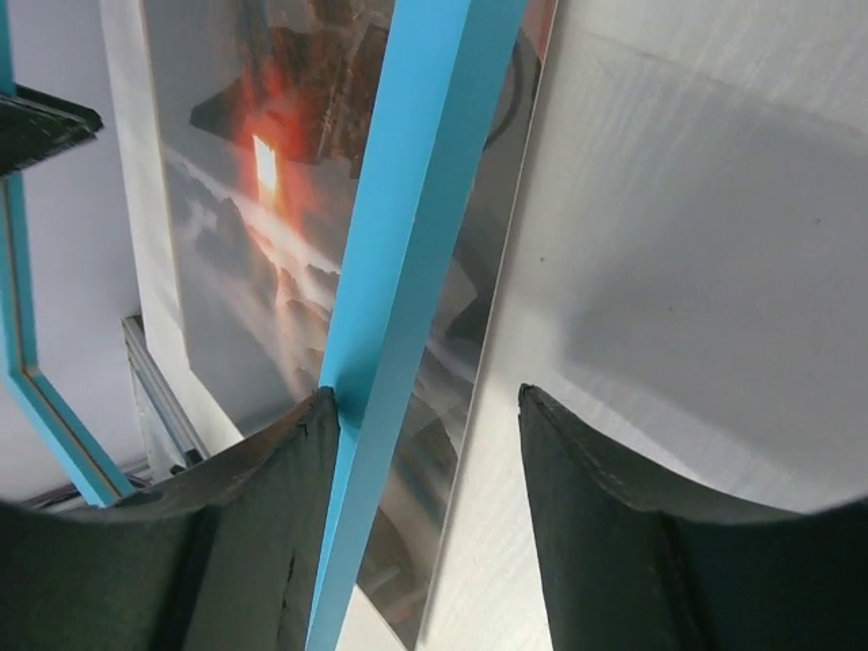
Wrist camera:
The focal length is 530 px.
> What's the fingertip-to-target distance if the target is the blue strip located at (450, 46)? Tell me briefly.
Around 8.7 centimeters, I'd say.
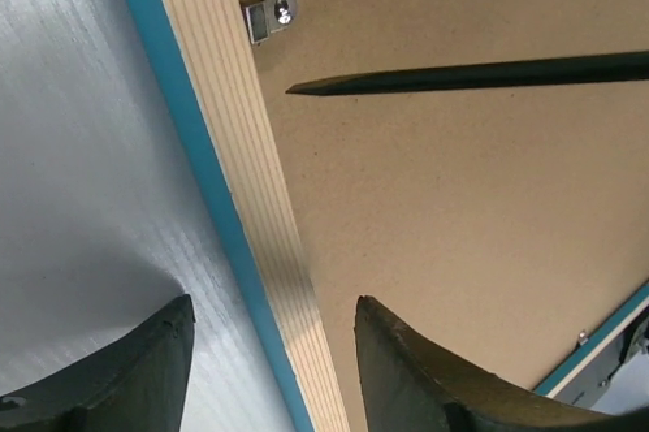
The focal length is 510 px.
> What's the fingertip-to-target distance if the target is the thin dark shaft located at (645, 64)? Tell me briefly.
Around 10.3 centimeters, I'd say.
